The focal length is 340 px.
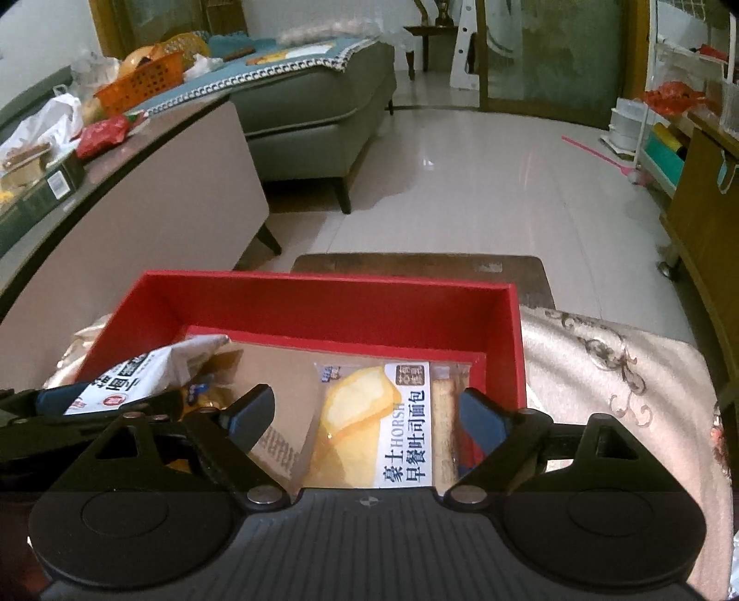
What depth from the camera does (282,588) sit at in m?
0.034

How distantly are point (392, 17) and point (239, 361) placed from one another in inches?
113.31

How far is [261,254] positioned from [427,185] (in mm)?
493

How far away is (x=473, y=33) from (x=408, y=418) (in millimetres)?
2088

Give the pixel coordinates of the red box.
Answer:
(295, 300)

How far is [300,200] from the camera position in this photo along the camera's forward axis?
3.056 feet

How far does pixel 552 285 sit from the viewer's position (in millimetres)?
623

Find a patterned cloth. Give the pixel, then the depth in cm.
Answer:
(614, 370), 21.0 cm

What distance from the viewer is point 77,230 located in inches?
10.91

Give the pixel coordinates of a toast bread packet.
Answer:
(392, 425)

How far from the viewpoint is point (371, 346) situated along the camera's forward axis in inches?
9.77

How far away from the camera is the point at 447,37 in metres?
1.820

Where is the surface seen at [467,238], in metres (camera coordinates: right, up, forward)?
(0.224, 0.169, 0.748)

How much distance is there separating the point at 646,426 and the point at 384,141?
1.229 meters

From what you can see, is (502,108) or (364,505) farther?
(502,108)

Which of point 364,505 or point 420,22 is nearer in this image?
point 364,505

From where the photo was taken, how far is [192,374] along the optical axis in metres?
0.206

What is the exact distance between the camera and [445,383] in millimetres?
200

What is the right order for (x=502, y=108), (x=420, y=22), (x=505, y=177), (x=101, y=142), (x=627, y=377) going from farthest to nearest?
(x=420, y=22)
(x=502, y=108)
(x=505, y=177)
(x=101, y=142)
(x=627, y=377)

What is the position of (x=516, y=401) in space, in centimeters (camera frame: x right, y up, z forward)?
(6.7, -4.0, 14.3)
